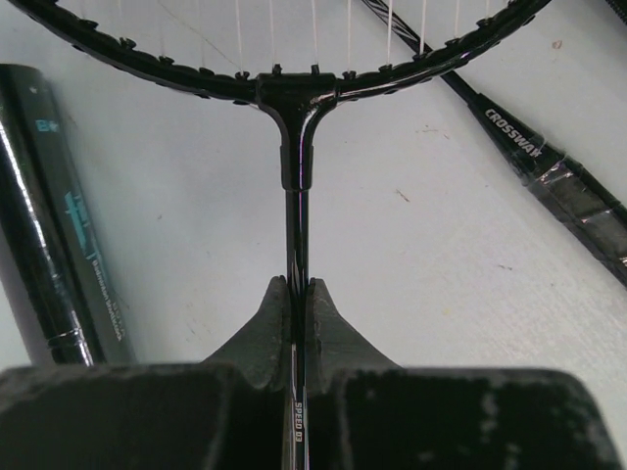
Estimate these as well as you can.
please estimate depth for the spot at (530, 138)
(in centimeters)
~20.1 centimeters
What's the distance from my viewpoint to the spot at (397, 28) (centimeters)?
~22.4 centimeters
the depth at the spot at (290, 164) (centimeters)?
~11.7 centimeters
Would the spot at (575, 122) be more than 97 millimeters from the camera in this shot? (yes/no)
yes
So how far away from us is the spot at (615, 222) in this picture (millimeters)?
~196 millimeters
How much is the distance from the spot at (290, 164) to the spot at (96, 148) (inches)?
~9.9 inches
